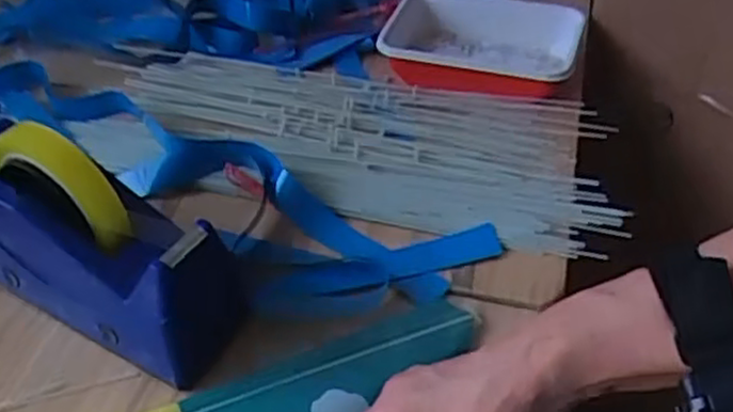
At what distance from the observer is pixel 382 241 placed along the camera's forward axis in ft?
1.854

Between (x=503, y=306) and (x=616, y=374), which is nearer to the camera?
(x=616, y=374)

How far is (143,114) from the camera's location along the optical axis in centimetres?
66.5

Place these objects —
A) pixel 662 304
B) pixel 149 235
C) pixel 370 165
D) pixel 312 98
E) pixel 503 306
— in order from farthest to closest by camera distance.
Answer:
pixel 312 98 → pixel 370 165 → pixel 503 306 → pixel 149 235 → pixel 662 304

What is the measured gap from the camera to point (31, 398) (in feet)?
1.560

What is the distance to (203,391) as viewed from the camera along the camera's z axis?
46.6 centimetres

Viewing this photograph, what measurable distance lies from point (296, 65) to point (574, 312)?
1.490 feet

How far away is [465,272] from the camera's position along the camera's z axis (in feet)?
1.763

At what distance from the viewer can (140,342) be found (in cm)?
46.6

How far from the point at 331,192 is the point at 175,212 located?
124 mm

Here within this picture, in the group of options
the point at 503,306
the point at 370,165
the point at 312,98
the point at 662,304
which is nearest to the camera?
the point at 662,304

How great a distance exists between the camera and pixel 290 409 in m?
0.451

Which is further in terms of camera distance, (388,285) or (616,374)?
(388,285)

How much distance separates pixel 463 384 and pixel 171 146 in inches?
13.82

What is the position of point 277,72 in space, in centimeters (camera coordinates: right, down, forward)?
(-8.2, -12.4, 72.4)

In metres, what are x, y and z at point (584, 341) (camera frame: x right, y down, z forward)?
(0.095, 0.059, 0.347)

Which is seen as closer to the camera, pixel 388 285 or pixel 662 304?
pixel 662 304

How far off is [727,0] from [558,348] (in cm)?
42.4

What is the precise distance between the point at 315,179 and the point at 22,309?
230mm

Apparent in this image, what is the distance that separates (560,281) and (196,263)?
247 mm

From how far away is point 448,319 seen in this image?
51.2cm

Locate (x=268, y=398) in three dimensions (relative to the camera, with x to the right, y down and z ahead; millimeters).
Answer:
(-58, 113, 457)

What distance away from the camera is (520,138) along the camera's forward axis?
64.6cm
